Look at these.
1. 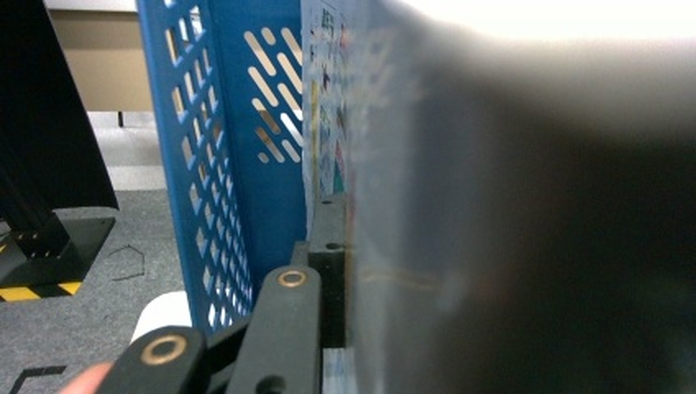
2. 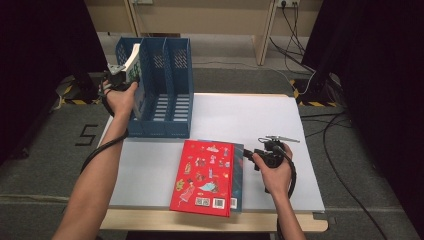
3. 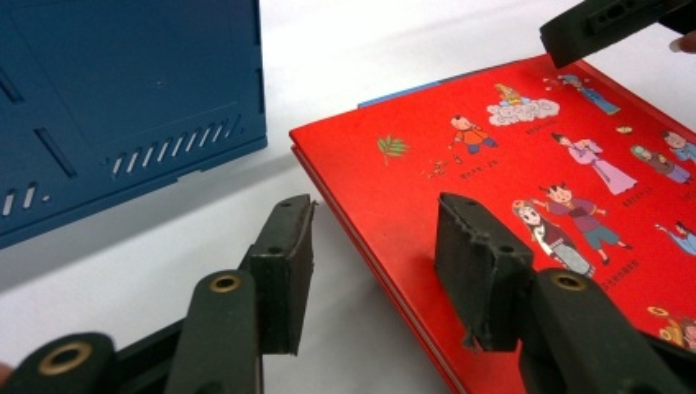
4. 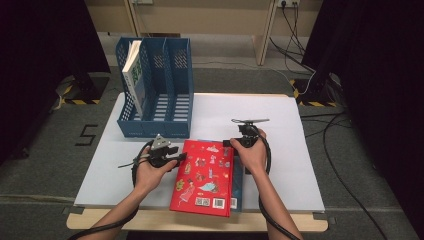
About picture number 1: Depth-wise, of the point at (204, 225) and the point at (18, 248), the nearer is the point at (204, 225).
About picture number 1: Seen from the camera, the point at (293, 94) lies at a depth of 22.1 cm.
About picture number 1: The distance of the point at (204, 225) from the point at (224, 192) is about 4.8 cm.
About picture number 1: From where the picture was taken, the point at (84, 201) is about 116.8 cm away.
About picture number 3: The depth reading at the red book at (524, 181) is 13.7 cm.
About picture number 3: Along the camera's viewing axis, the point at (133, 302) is 13.3 cm out.
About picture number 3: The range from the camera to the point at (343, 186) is 12.5 cm.
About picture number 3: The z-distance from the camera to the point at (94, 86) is 12.1 cm.
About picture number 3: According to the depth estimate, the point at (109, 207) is 15.6 cm from the camera.
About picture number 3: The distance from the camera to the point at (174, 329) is 6.5 cm.
